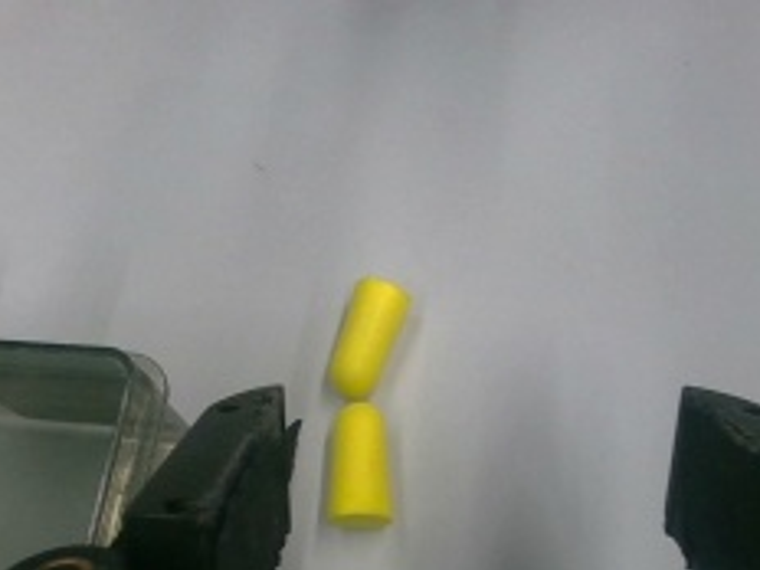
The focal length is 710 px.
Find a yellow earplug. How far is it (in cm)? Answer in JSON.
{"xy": [375, 319], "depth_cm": 14.8}
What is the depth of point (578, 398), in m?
0.15
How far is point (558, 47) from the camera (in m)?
0.19
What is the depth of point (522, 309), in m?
0.16
